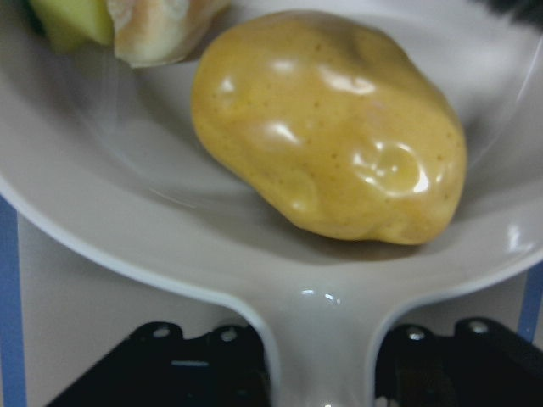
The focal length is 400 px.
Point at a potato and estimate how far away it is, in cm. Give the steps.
Pixel: (311, 105)
Endpoints: (224, 33), (450, 221)
Span in the image = sqrt((450 - 224)**2 + (221 - 33)**2) = 294 px
Actual span ~ 9.7 cm
Depth = focal length * actual span / span in the image = 400 * 9.7 / 294 = 13.2 cm
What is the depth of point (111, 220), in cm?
13.1
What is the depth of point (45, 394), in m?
0.173
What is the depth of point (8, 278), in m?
0.162
